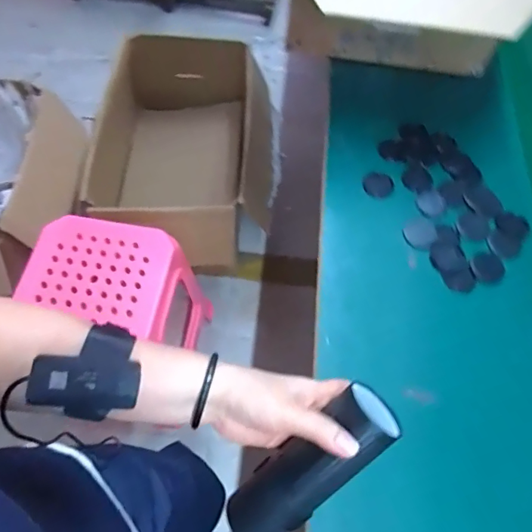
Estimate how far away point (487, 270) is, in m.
0.693
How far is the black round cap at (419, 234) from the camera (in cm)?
71.8
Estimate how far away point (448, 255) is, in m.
0.700
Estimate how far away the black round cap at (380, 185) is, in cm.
75.8
